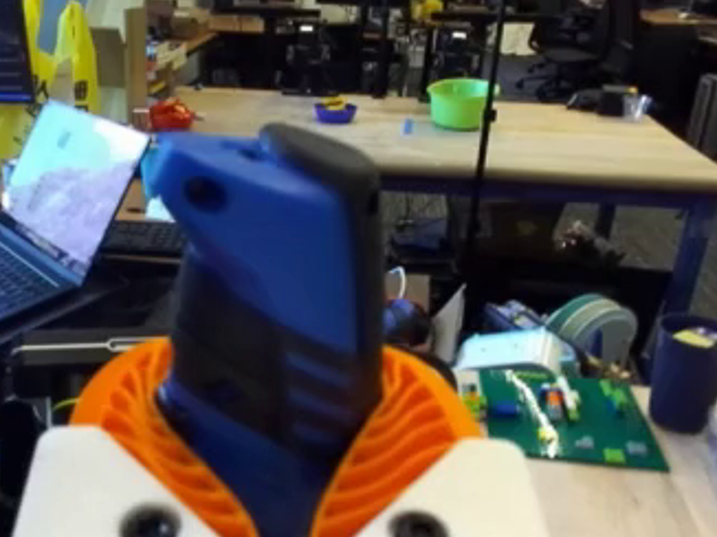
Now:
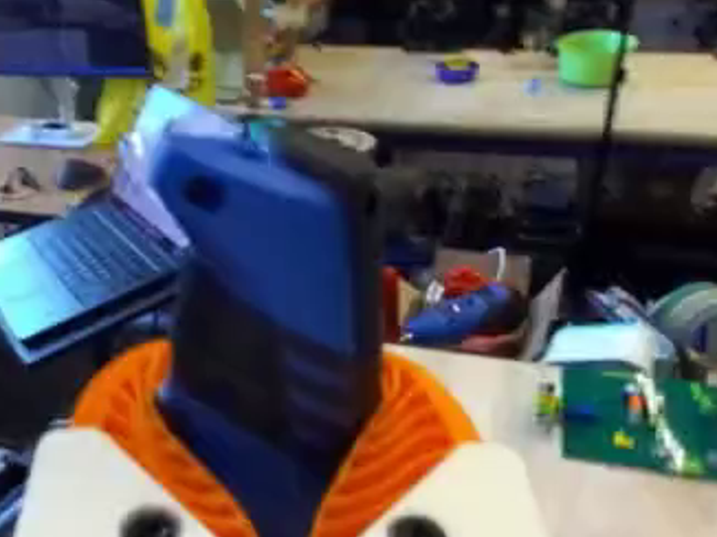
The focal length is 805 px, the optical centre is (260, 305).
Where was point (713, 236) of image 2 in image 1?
[575, 269]
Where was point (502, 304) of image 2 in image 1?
[409, 319]
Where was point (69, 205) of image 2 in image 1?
out of view
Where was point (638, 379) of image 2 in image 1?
[553, 378]
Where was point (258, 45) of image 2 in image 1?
[141, 79]
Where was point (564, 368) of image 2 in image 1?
[479, 372]
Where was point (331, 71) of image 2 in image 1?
[212, 109]
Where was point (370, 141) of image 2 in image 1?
hidden
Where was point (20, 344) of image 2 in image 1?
out of view
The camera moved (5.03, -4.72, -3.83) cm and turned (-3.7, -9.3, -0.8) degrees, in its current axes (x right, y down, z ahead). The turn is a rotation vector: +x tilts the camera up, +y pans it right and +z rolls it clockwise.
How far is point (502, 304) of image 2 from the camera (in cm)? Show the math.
Match in image 1: (409, 319)
Lens distortion: small
Corrected for the turn = (409, 319) rotated by (3.7, 9.3, 0.8) degrees = (550, 269)
Parallax in x = 550 − 502 = 48 px
Pixels from centre = 550 − 260 = 290 px
Depth = (focal length × move right − pixels from centre × move ahead) / parallax = (805 × 5.03 − 290 × (-3.83)) / 48 = (4049.15 − (-1110.7)) / 48 = 5159.85 / 48 = 107.5 cm
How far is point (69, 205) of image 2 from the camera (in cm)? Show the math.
Match in image 1: out of view, so can't triangulate
Depth by eye ≈ 168.9 cm
